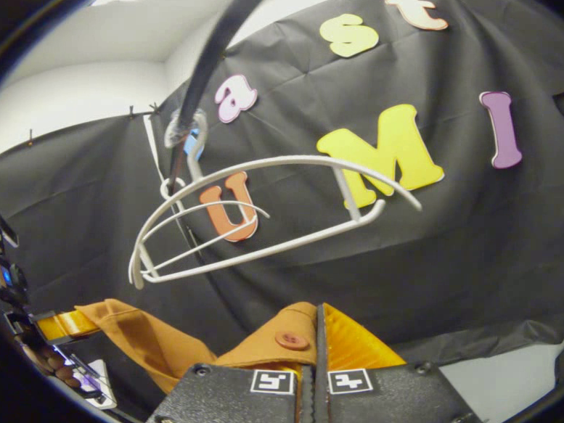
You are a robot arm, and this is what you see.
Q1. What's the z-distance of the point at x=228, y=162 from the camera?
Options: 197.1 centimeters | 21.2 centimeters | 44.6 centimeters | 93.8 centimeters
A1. 93.8 centimeters

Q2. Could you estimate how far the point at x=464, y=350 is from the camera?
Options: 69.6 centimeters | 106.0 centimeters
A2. 69.6 centimeters

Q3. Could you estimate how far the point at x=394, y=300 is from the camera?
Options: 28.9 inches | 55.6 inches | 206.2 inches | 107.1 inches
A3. 28.9 inches

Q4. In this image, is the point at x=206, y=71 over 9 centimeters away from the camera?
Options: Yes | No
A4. Yes

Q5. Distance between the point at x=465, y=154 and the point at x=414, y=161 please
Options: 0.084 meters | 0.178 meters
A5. 0.178 meters

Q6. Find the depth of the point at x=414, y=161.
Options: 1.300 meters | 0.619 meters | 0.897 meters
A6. 0.619 meters

